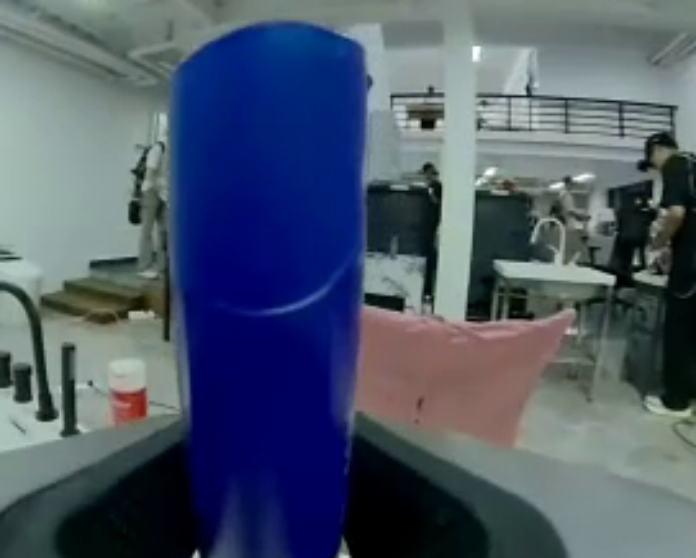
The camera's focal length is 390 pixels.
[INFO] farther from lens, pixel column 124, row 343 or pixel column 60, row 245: pixel column 60, row 245
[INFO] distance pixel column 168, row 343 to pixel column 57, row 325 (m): 1.09
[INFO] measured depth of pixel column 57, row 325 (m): 2.82
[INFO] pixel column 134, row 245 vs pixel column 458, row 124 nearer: pixel column 458, row 124
